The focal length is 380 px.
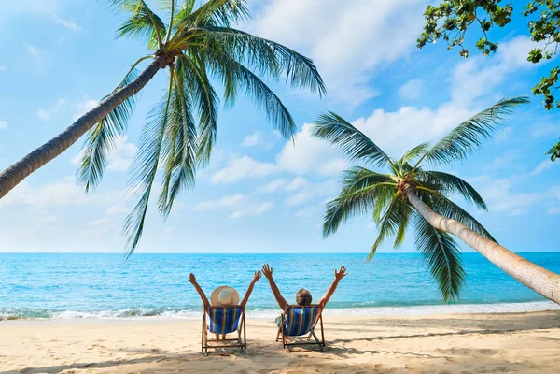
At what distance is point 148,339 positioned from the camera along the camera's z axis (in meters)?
6.82

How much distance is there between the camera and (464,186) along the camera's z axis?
8.41 meters

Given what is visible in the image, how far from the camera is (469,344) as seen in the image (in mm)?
5688

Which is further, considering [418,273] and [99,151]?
[418,273]

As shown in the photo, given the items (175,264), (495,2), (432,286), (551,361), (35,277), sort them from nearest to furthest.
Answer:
1. (495,2)
2. (551,361)
3. (432,286)
4. (35,277)
5. (175,264)

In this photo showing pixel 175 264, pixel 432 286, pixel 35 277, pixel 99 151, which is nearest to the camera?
pixel 99 151

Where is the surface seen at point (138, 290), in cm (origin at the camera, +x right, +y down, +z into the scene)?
(-803, 585, 2153)

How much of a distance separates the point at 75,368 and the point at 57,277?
2700 centimetres

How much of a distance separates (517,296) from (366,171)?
13.0m

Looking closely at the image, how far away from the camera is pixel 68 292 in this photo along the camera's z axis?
1984 cm

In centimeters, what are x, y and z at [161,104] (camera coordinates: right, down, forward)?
(-236, -165, 757)

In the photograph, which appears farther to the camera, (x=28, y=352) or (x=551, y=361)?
(x=28, y=352)

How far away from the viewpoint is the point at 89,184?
7062 millimetres

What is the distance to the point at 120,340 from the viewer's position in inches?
263

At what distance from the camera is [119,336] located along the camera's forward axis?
7.30m

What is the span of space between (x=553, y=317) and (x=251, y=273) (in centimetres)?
2872

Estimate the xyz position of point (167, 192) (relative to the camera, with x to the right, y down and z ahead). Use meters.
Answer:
(-2.18, 0.10, 7.35)

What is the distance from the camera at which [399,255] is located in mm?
75125

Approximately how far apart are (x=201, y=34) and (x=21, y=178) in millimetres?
3603

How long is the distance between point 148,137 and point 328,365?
4.82 meters

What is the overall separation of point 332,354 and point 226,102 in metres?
5.13

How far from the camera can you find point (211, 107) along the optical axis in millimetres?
7719

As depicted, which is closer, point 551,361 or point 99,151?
point 551,361
